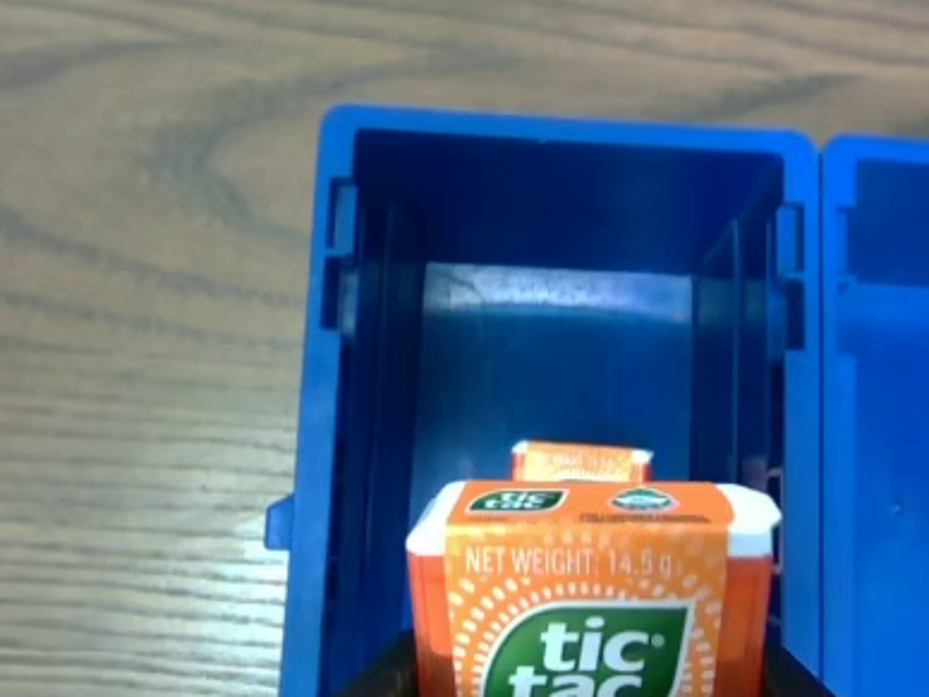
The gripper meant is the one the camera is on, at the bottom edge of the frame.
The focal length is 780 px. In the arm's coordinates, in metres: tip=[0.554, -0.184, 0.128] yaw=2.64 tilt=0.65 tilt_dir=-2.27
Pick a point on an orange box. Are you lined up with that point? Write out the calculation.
Orange box: at (594, 643)
Going straight down, the gripper lands at: (574, 682)
Gap right in the picture ≈ 0.001 m
Gap up in the picture ≈ 0.007 m
Picture right, in the arm's axes = (cos(yaw), sin(yaw)) = (cos(2.64), sin(2.64)) = (-0.877, 0.481)
Picture up, in the arm's axes = (-sin(yaw), cos(yaw)) = (-0.481, -0.877)
Move = gap right · picture right + gap up · picture up = 0.001 · (-0.877, 0.481) + 0.007 · (-0.481, -0.877) = (-0.004, -0.006) m
Target = tip + move = (0.554, -0.184) + (-0.004, -0.006) = (0.550, -0.190) m
Length of the move = √((-0.004)² + (-0.006)²) = 0.007 m
Lined up (within 0.02 m)? 0.007 < 0.02, so yes
